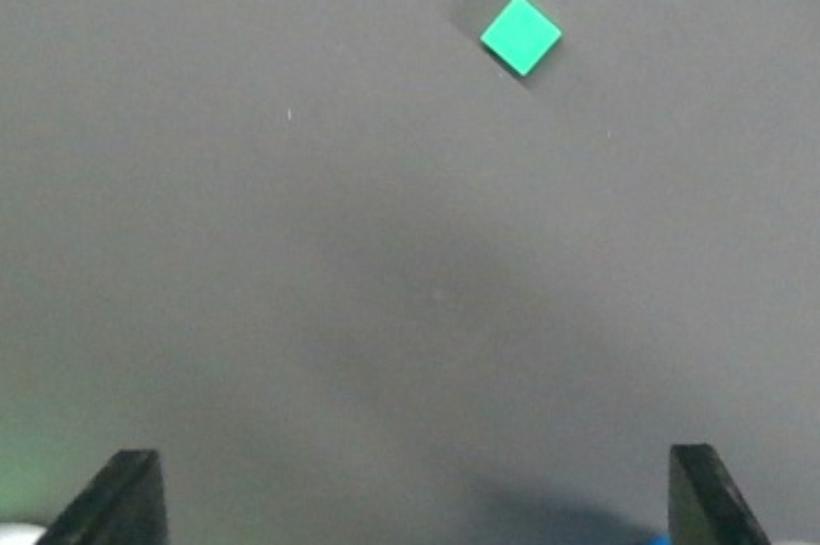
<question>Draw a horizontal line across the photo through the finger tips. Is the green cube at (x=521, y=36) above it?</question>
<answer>yes</answer>
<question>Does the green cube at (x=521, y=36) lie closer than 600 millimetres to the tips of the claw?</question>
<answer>yes</answer>
